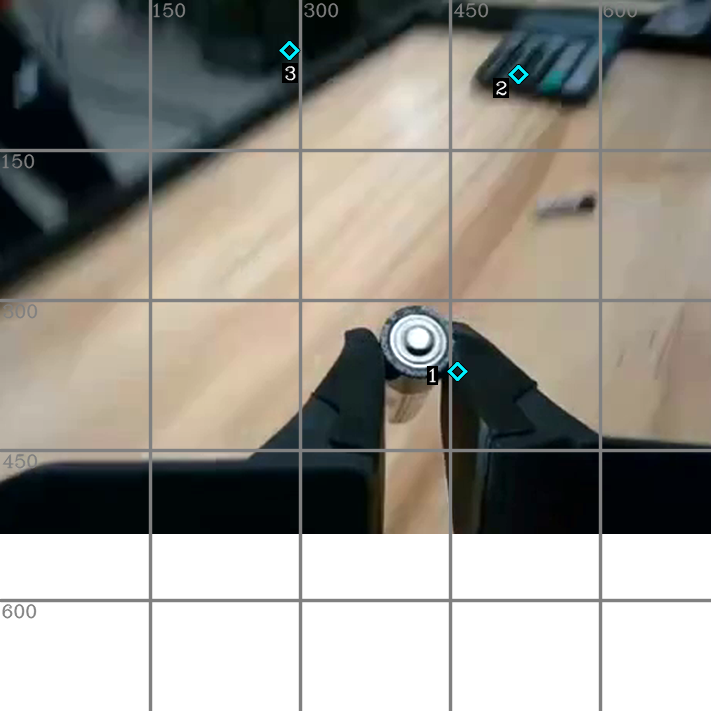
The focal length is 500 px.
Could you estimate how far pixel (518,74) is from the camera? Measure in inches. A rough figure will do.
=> 20 inches
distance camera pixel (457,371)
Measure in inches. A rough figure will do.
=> 3 inches
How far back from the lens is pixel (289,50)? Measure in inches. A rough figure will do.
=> 103 inches
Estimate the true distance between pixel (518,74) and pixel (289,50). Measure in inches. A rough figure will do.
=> 93 inches
